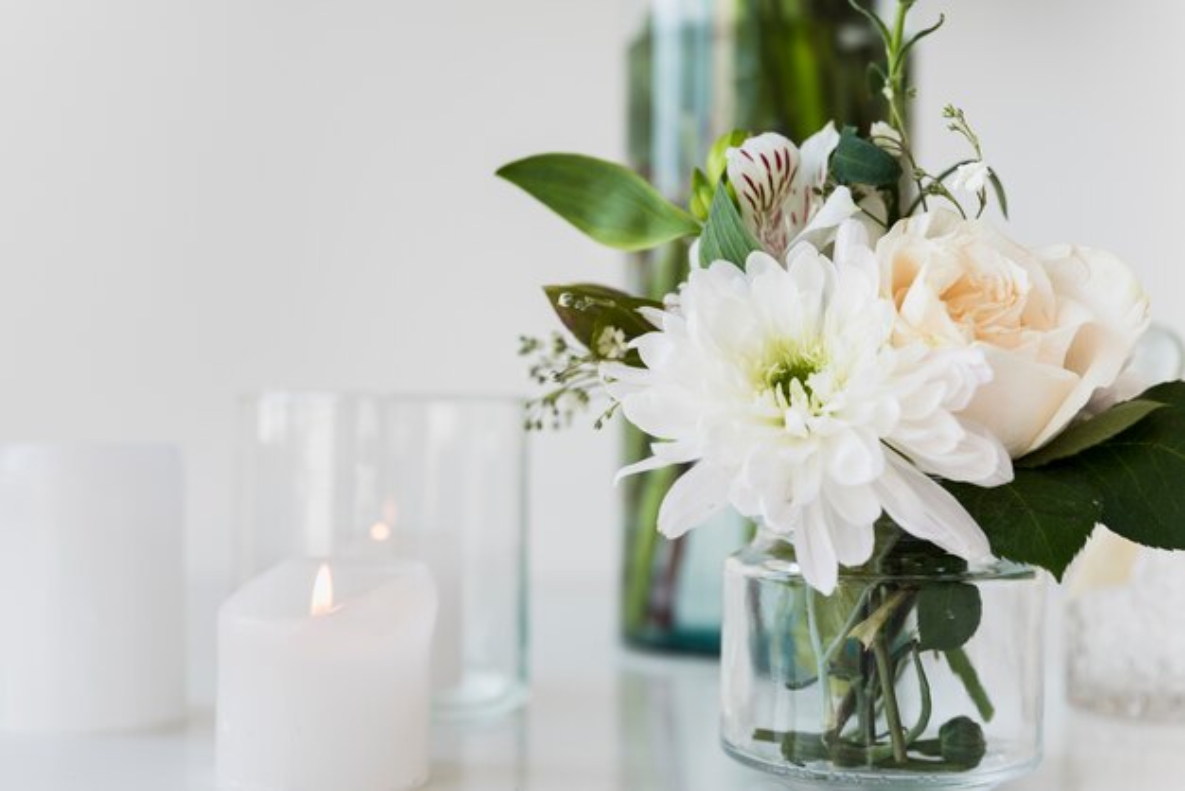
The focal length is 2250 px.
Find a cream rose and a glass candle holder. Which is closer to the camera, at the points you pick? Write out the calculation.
Cream rose: pixel (1015, 318), depth ≈ 59.9 cm
Glass candle holder: pixel (404, 513), depth ≈ 76.2 cm
Compare the depths: 59.9 < 76.2
Closer to the camera: cream rose
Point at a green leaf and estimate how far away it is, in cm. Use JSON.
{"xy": [601, 199], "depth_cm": 67.8}
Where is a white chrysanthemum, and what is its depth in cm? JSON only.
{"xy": [809, 407], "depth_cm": 58.5}
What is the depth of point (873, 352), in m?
0.58
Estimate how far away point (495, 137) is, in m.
1.14
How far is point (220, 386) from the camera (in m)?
1.13
